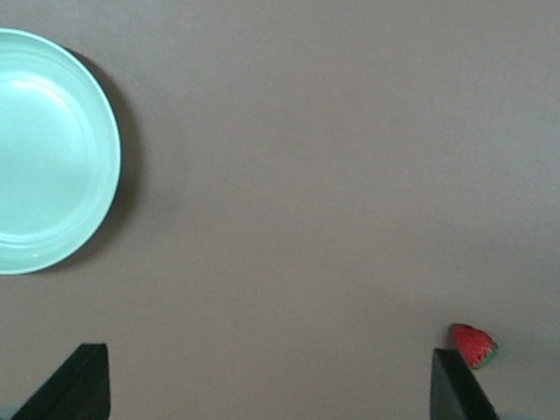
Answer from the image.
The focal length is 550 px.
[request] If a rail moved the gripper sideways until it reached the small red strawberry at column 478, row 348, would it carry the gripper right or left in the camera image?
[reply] right
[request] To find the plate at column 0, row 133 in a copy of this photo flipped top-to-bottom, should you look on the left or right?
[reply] left
